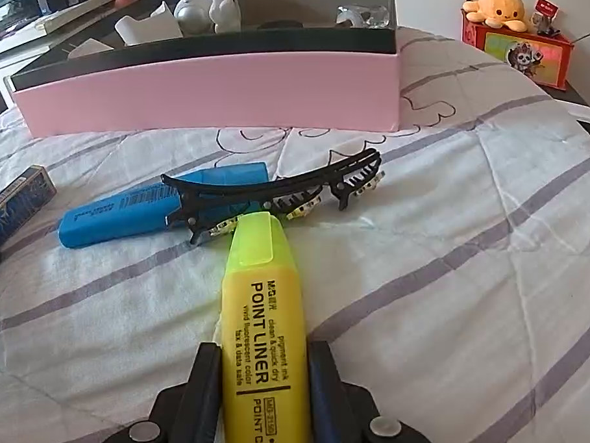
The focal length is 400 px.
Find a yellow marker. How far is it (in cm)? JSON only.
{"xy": [264, 330], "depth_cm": 11.4}
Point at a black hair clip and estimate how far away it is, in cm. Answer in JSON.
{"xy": [268, 195], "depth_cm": 15.9}
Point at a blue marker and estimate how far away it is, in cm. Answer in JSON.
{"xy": [132, 216], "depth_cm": 16.9}
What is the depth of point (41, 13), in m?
1.028
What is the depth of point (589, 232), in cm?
13.3
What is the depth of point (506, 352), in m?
0.107
